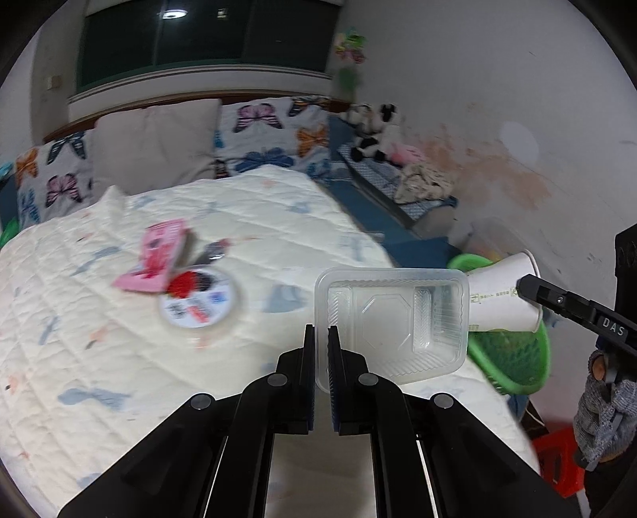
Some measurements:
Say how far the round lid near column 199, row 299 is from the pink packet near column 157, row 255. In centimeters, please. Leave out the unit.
8.8
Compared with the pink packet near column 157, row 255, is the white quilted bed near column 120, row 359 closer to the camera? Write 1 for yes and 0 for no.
1
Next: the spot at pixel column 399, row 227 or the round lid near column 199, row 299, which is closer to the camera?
round lid near column 199, row 299
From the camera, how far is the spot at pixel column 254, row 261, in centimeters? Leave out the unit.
29.2
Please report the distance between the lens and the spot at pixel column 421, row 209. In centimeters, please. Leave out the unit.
92.1
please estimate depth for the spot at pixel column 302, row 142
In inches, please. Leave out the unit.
40.1
